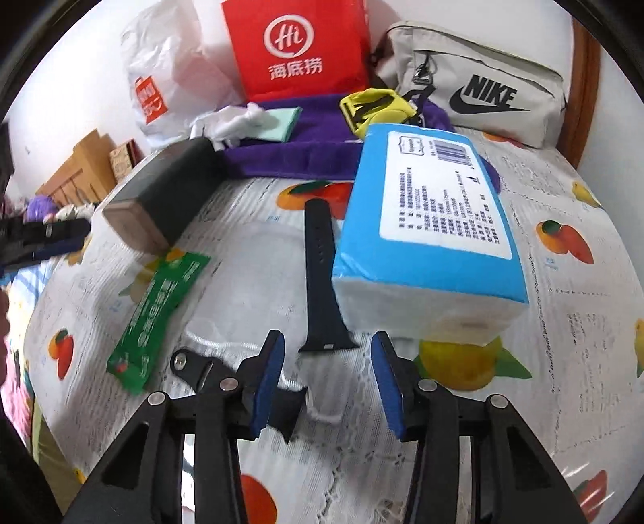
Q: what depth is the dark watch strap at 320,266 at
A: 0.165 metres
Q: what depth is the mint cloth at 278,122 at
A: 0.289 metres
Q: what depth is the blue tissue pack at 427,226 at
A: 0.102 metres
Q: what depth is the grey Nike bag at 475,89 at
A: 0.245 metres
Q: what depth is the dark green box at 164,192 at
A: 0.177 metres
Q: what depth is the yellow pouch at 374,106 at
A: 0.230 metres
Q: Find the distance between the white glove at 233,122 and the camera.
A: 0.254 metres
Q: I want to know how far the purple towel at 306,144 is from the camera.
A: 0.210 metres
